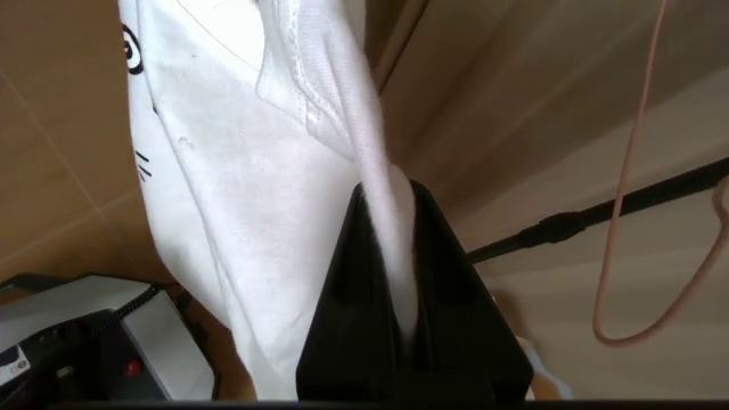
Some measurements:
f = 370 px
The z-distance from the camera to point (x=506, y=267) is 1.050 m.
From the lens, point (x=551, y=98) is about 0.702 m away.
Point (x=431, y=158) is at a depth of 1.020 m.
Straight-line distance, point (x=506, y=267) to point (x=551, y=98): 0.522 m.
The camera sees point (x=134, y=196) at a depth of 1.080 m.
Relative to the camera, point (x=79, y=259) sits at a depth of 0.977 m.
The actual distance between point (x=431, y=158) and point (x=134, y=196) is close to 0.880 m.
